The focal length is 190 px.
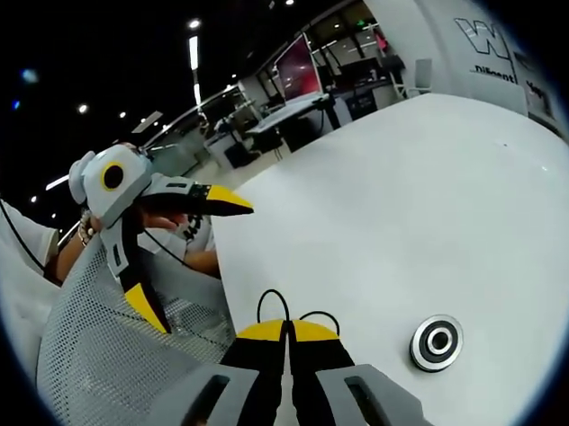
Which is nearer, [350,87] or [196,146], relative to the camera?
[350,87]

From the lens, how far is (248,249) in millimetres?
275

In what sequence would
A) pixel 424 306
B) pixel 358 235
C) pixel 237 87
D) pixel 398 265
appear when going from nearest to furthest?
1. pixel 424 306
2. pixel 398 265
3. pixel 358 235
4. pixel 237 87

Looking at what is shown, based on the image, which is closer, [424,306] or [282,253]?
[424,306]

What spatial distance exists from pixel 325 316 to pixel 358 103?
2.129 m

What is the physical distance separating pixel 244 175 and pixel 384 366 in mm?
3037

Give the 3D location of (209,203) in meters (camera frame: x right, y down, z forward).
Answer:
(-0.073, -0.010, 0.174)

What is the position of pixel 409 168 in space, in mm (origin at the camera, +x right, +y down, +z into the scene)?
(200, -75, 254)

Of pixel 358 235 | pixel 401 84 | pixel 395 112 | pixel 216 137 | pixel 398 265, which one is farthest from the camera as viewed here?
pixel 216 137

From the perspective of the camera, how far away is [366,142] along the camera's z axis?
39.3cm

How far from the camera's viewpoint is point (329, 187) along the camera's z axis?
30.8 cm

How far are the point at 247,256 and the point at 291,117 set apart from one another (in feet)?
1.480

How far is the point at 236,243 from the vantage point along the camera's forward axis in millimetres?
301

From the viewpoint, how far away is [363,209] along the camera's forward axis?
0.233 meters

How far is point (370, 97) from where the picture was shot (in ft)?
5.483

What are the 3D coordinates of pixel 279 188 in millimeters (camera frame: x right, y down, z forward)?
(-10, -50, 385)

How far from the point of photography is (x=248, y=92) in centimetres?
441.1

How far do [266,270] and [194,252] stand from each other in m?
0.448

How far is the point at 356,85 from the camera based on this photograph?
66.03 inches

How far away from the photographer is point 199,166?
4743mm

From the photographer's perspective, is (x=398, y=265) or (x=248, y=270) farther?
(x=248, y=270)

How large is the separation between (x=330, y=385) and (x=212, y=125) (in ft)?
13.616

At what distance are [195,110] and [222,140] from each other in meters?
1.776
